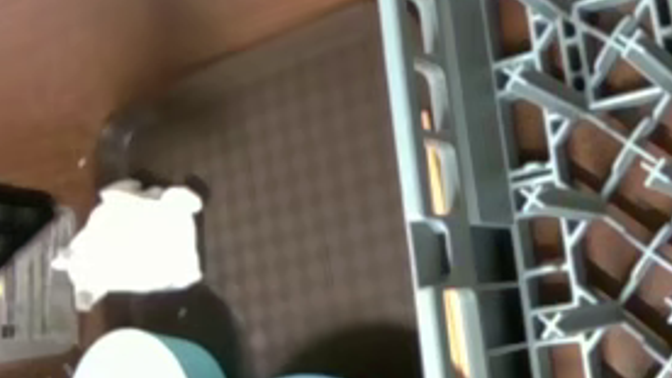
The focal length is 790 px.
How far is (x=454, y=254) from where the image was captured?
1.187ft

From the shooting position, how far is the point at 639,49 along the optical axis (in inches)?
12.76

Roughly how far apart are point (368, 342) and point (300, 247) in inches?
3.09

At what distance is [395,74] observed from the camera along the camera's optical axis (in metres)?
0.362

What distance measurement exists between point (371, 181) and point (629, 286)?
17.4 cm

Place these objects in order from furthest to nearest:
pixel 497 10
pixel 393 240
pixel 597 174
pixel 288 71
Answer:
pixel 288 71
pixel 393 240
pixel 497 10
pixel 597 174

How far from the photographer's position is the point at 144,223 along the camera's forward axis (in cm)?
57.6

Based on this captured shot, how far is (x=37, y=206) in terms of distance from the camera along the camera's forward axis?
47.1cm

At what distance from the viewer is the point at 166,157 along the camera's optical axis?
59.9 centimetres

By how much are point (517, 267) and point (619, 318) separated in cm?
6.0

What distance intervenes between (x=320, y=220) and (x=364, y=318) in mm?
69

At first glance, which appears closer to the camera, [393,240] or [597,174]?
[597,174]

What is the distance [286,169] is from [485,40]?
16.7 cm

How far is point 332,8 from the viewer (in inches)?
20.52

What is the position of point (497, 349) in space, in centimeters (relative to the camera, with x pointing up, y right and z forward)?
(-7.8, 7.9, 37.8)

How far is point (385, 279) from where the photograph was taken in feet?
1.549

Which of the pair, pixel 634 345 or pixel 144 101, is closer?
pixel 634 345

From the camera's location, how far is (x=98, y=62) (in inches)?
26.07

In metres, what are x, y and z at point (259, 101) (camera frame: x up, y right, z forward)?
(0.059, -0.049, 0.549)

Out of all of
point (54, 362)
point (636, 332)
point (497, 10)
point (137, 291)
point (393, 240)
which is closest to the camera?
point (636, 332)

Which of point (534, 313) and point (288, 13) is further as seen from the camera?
point (288, 13)

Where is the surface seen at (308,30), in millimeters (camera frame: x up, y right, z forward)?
(104, -16, 527)

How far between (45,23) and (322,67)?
0.309 m
